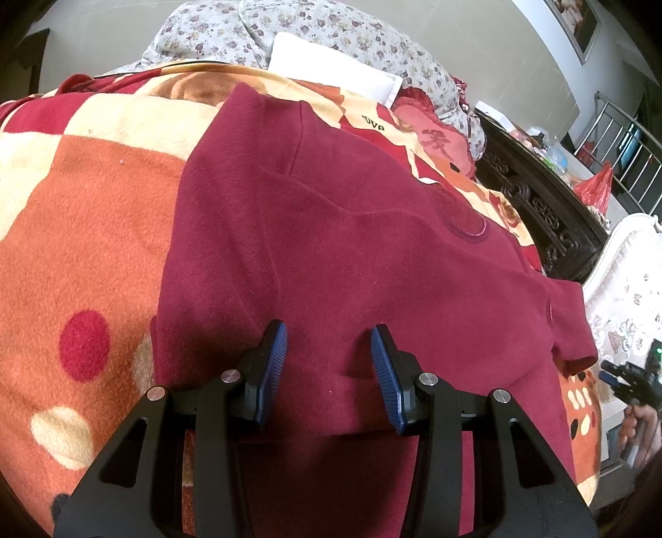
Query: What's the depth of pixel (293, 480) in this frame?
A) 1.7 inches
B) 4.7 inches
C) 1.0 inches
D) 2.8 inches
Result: D)
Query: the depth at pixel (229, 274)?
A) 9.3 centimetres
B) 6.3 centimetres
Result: A)
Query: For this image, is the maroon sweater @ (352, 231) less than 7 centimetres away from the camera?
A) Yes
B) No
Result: B)
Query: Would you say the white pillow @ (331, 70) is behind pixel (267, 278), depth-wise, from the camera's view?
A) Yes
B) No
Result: A)
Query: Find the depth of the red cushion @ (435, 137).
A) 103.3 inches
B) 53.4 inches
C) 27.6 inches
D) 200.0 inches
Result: C)
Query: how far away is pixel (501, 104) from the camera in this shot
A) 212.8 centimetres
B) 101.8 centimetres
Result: B)
